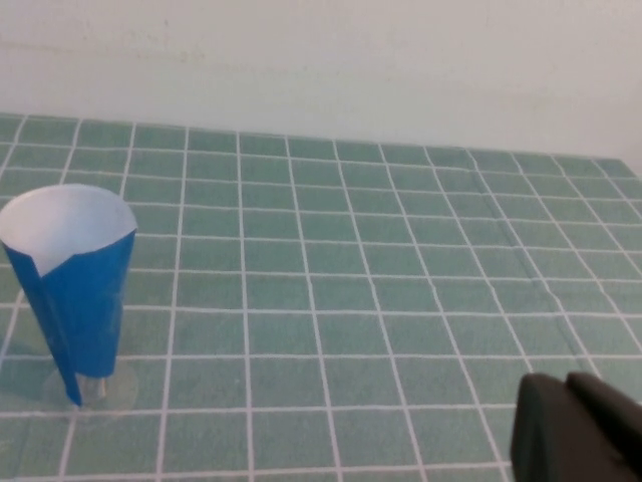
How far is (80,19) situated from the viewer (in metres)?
0.507

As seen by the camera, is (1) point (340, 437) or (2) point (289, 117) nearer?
(1) point (340, 437)

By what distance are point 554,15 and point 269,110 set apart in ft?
0.911

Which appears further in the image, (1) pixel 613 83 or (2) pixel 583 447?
(1) pixel 613 83

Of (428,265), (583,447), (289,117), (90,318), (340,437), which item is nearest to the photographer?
(583,447)

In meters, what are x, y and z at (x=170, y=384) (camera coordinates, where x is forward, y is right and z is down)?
(0.361, -0.085, 0.080)

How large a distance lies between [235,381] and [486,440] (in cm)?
15.8

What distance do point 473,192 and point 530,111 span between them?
125 millimetres

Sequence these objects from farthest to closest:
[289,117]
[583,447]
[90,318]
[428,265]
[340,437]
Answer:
1. [289,117]
2. [428,265]
3. [340,437]
4. [90,318]
5. [583,447]

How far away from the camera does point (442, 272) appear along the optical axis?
0.484 m

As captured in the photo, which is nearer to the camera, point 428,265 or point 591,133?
point 428,265

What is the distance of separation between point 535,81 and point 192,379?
17.85 inches

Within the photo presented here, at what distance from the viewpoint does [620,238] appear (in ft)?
1.859

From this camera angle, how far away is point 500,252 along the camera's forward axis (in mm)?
518

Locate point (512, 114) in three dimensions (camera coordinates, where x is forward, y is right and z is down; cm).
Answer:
(63.3, 20.6, -14.1)

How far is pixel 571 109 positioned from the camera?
640 millimetres

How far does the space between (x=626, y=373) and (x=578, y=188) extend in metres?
0.241

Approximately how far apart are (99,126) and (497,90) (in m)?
0.384

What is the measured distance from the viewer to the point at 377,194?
55.0 centimetres

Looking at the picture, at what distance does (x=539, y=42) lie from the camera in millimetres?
579

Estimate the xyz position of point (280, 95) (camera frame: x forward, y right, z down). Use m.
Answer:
(0.579, -0.032, -0.148)

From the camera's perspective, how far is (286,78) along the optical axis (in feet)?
1.863

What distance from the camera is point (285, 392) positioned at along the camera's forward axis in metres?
0.372
